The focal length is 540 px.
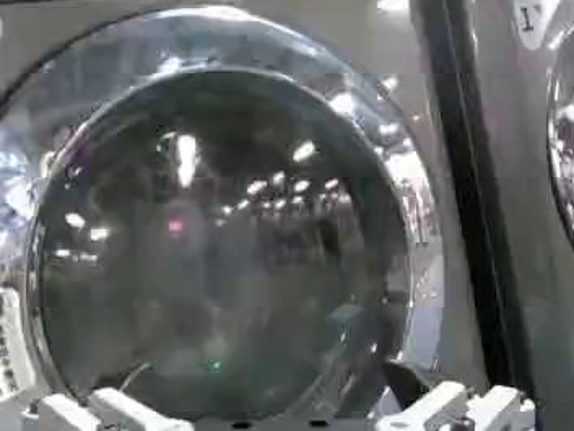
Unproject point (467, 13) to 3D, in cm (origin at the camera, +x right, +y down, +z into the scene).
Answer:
(23.2, -26.1, 72.9)

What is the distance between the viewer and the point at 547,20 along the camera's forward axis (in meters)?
0.766

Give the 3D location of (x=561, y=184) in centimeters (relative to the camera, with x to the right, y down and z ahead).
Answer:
(36.8, -4.0, 75.5)

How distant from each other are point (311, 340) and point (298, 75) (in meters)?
0.304

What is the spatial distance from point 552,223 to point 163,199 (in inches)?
20.54

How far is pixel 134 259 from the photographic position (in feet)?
1.823

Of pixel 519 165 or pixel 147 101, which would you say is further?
pixel 519 165

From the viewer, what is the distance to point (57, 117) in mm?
495

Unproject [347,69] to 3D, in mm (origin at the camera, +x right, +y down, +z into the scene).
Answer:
(66, -164, 622)

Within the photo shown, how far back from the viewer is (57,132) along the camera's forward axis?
49.6cm

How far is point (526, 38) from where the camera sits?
0.754 m

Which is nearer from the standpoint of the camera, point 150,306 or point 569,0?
point 150,306

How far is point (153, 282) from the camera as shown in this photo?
564 mm

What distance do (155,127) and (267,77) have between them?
0.133m

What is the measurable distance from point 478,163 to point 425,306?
0.722 feet

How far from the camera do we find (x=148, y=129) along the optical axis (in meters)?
0.557

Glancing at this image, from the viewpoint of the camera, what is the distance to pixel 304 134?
0.629 m

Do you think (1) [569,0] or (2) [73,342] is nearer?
(2) [73,342]

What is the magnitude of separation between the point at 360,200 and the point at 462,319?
0.231 metres

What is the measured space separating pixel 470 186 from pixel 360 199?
19.1 centimetres

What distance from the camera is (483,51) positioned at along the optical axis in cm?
72.0
